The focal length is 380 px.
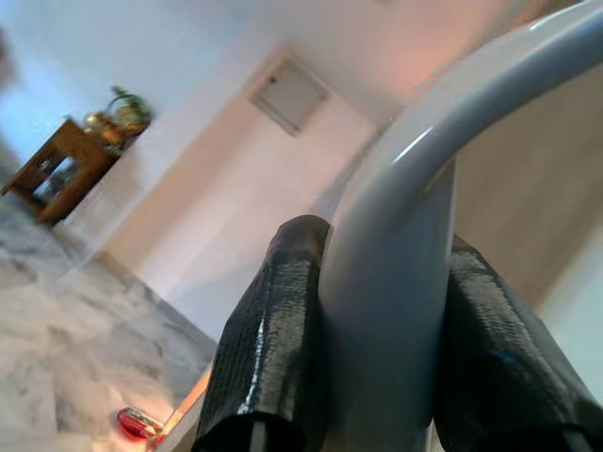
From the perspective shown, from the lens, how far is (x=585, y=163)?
0.874 meters

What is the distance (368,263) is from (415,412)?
0.094 ft

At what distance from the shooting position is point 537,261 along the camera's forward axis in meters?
0.871

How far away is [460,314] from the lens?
0.058 m

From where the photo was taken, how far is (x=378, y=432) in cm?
6.6

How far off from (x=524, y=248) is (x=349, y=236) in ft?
3.166

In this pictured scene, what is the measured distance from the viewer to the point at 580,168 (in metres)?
0.874

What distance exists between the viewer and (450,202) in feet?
0.186

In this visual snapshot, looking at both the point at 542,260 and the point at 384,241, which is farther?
the point at 542,260

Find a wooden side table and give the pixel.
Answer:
[57, 169]

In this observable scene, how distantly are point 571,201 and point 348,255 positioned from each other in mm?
1022

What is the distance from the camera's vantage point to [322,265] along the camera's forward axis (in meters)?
0.064

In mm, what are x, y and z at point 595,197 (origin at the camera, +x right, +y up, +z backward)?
(684, 49, -882)

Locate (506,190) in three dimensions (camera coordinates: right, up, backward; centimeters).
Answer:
(47.6, 6.5, -87.9)

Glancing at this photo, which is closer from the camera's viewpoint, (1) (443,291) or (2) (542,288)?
(1) (443,291)

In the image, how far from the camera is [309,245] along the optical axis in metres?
0.070

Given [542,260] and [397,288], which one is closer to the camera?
[397,288]

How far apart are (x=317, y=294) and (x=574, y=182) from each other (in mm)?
1029
